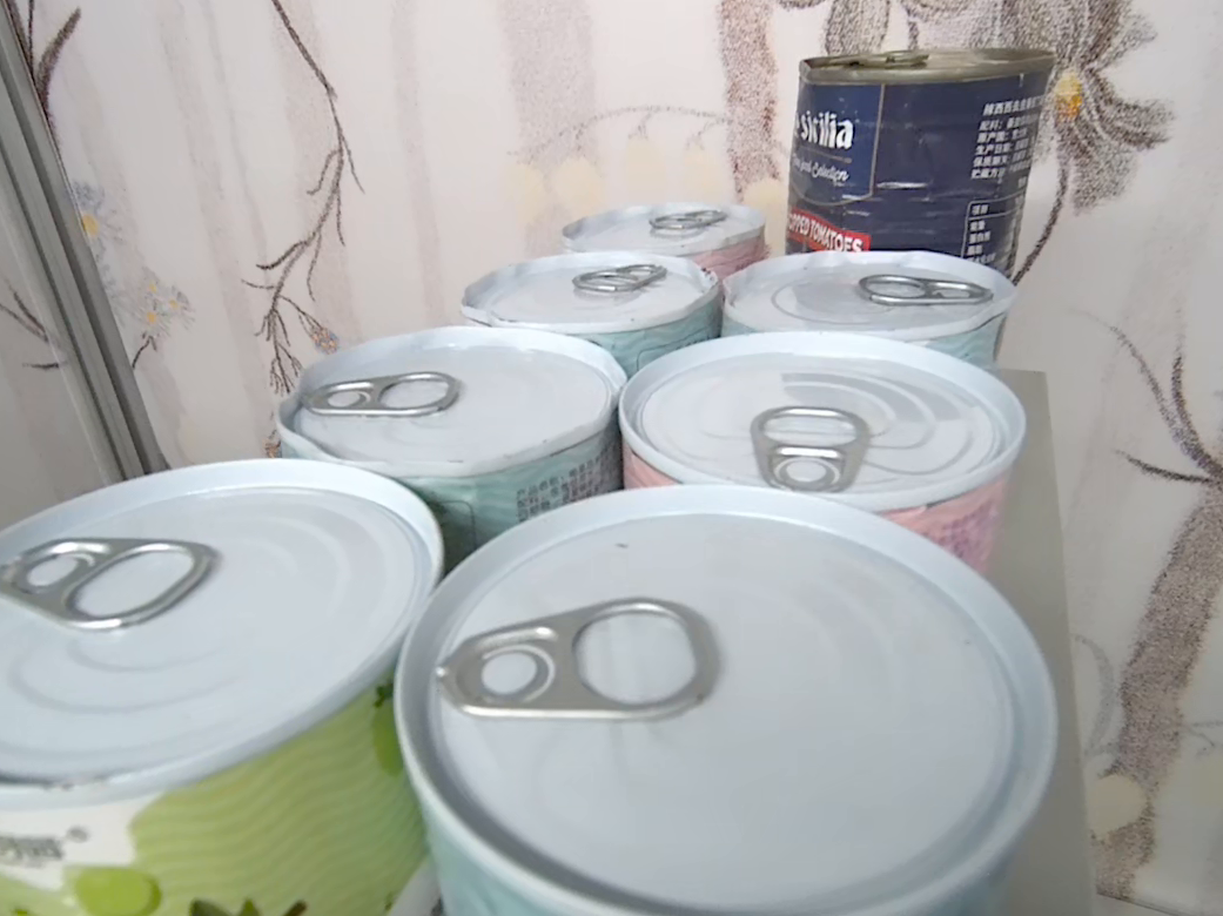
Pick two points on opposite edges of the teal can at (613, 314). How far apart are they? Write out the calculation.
True size: about 7.1 cm
Endpoints: (463, 314), (719, 314)
Size in pixels = 719 - 463 = 256 px
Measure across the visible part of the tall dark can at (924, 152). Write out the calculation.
True size: about 6.8 cm
Endpoints: (795, 140), (1030, 163)
Size in pixels = sqrt((1030 - 795)^2 + (163 - 140)^2) = 236 px
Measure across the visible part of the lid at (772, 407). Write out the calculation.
True size: about 7.4 cm
Endpoints: (627, 385), (1021, 446)
Size in pixels = sqrt((1021 - 627)^2 + (446 - 385)^2) = 399 px
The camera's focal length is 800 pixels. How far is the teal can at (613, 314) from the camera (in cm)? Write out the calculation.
Depth = focal length * true size / size in pixels = 800 * 7.1 / 256 = 22.2 cm
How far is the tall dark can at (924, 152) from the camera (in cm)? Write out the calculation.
Depth = focal length * true size / size in pixels = 800 * 6.8 / 236 = 23.1 cm
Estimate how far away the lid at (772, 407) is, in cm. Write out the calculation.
Depth = focal length * true size / size in pixels = 800 * 7.4 / 399 = 14.8 cm
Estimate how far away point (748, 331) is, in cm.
20.3
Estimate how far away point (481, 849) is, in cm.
7.5
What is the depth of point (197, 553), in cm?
12.1
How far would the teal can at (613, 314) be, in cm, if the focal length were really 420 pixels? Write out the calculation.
Depth = focal length * true size / size in pixels = 420 * 7.1 / 256 = 11.6 cm
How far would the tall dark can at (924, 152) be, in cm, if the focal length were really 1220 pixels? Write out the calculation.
Depth = focal length * true size / size in pixels = 1220 * 6.8 / 236 = 35.2 cm
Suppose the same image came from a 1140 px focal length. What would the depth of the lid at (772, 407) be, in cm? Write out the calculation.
Depth = focal length * true size / size in pixels = 1140 * 7.4 / 399 = 21.1 cm
